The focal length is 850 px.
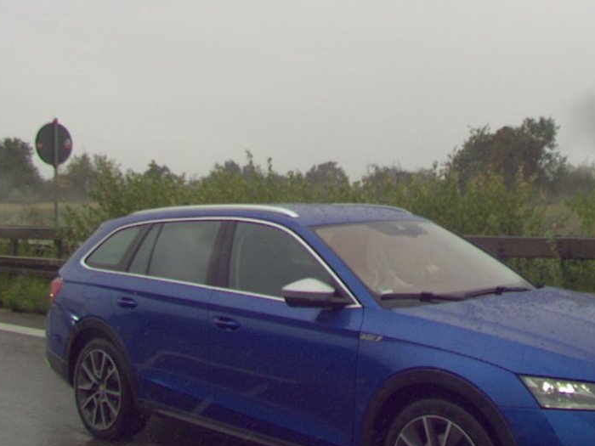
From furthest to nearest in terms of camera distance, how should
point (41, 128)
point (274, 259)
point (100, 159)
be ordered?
point (41, 128) > point (100, 159) > point (274, 259)

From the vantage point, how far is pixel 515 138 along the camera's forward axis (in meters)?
76.6

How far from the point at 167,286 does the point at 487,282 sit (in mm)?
1954

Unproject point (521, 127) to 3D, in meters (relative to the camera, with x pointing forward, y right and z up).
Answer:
(77.39, 20.81, 8.60)

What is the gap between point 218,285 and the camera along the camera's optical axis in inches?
209

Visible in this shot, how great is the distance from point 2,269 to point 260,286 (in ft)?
34.3

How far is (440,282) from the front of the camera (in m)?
4.62

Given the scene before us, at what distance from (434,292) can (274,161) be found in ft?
20.6

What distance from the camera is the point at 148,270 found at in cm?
607

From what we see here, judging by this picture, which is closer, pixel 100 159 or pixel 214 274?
pixel 214 274

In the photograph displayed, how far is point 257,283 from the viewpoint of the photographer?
172 inches

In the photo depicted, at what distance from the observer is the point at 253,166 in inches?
409

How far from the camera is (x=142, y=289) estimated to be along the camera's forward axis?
5.24 m

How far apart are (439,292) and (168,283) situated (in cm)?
248

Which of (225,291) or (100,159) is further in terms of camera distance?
(100,159)

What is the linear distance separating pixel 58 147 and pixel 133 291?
10.7m

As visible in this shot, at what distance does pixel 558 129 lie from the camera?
76.5 meters

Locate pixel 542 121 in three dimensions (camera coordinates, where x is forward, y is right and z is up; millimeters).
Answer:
(77648, 22905, 9188)

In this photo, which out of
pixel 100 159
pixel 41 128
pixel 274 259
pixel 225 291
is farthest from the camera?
pixel 41 128

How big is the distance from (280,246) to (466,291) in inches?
41.2

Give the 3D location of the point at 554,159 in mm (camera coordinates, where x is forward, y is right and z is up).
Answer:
(77087, 23808, 5707)

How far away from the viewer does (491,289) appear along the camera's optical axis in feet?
15.3
